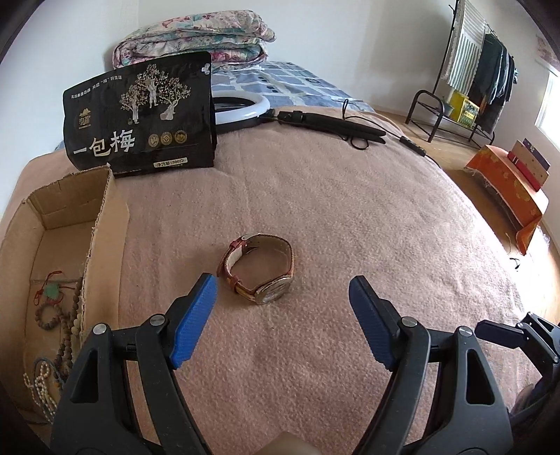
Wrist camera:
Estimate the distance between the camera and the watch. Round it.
approximately 15 centimeters
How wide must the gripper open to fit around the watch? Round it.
approximately 6 centimeters
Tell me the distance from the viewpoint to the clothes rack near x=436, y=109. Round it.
approximately 130 centimeters
